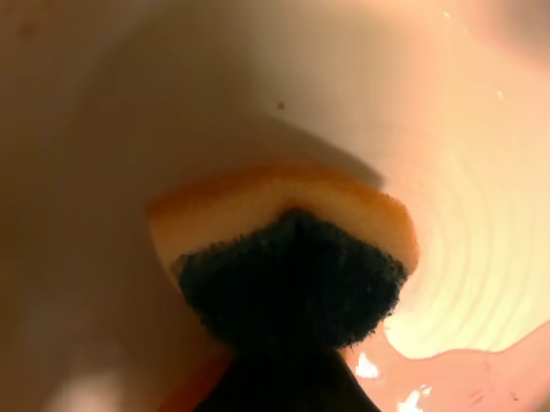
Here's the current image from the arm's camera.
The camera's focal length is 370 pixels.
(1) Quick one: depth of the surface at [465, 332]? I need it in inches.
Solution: about 4.2 inches
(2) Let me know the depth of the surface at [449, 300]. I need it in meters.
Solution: about 0.104 meters
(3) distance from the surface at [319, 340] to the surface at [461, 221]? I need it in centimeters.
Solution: about 5.5 centimeters
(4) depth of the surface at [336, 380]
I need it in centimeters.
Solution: about 6.2 centimeters
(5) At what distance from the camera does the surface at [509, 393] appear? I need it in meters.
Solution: about 0.112 meters
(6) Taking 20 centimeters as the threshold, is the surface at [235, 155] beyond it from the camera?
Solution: no
